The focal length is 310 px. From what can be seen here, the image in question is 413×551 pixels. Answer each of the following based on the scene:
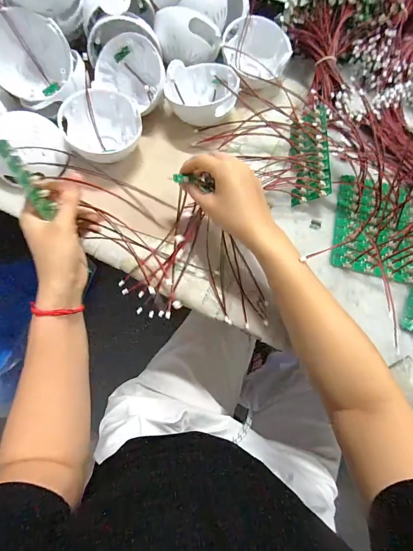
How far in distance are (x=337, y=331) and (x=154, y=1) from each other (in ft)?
1.848

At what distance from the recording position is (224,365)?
0.646 meters

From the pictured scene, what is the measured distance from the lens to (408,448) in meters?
0.300

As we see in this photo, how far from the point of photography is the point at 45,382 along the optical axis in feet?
1.078

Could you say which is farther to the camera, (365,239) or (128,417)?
(128,417)

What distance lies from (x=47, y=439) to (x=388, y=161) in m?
0.582

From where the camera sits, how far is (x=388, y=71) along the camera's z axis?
542mm

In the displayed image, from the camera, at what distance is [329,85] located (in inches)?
20.38

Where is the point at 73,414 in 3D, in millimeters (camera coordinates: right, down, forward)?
(-151, 159, 349)

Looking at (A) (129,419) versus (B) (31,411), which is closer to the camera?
(B) (31,411)

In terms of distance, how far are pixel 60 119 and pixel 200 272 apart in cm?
30.2

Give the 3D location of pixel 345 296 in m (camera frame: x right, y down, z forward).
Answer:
(0.202, 0.030, 0.443)

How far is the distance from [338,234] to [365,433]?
0.896 ft

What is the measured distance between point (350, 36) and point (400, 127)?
0.198m

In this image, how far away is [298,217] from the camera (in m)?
0.485

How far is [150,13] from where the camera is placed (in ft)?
1.612

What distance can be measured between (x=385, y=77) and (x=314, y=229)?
0.324 m

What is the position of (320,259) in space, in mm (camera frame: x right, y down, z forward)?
(168, -24, 453)

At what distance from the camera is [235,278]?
425mm

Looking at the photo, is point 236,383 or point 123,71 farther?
point 236,383

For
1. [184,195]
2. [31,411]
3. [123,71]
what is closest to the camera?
[31,411]

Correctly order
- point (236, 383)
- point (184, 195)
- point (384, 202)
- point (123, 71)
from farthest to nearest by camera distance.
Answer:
point (236, 383) → point (123, 71) → point (384, 202) → point (184, 195)

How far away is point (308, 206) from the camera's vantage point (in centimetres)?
48.8
